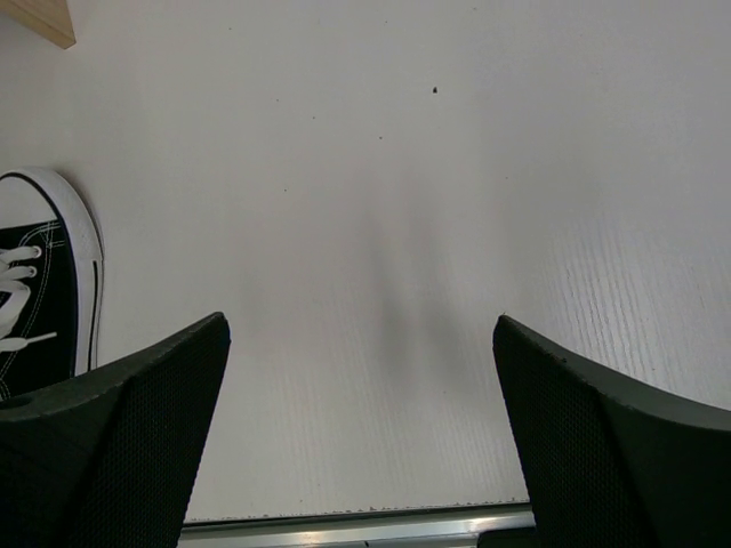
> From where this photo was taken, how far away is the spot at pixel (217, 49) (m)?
Approx. 0.363 m
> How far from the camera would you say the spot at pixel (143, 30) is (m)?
Approx. 0.385 m
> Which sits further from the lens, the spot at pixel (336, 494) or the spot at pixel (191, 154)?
The spot at pixel (191, 154)
